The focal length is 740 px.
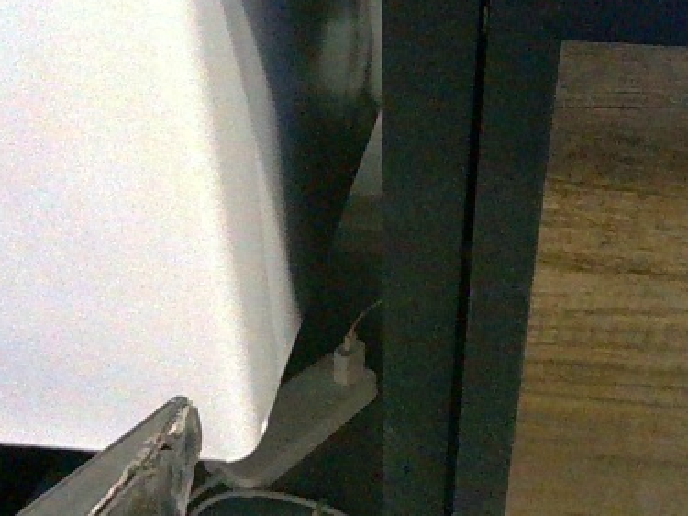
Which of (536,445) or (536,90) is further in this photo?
(536,445)

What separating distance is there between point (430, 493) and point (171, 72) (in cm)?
28.0

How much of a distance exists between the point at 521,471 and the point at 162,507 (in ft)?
1.20

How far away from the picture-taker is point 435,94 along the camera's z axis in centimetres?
30.0

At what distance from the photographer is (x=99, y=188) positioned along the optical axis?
301mm

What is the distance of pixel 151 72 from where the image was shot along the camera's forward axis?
0.28m

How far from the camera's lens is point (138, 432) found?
0.09 metres

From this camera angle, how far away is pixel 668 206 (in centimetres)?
32.3

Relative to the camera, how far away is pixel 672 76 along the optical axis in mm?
296

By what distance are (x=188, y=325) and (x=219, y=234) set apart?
0.05 metres

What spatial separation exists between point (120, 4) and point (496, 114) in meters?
0.15

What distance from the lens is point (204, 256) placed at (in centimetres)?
31.5

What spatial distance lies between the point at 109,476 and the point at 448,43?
9.57 inches

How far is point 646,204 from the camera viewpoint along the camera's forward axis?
0.32m

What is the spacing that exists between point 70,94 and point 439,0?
143 millimetres

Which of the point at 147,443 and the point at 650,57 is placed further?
the point at 650,57

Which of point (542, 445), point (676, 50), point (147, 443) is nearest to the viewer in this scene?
point (147, 443)

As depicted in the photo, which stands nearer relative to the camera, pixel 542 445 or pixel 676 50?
pixel 676 50

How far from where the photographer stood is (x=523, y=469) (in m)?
0.42

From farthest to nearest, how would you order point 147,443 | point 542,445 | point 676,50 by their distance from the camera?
point 542,445
point 676,50
point 147,443

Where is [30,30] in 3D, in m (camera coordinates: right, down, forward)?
(-0.111, -0.081, 0.275)

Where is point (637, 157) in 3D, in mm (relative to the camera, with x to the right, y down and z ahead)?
(131, -45, 315)

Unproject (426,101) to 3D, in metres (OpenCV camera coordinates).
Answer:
(0.034, -0.064, 0.302)
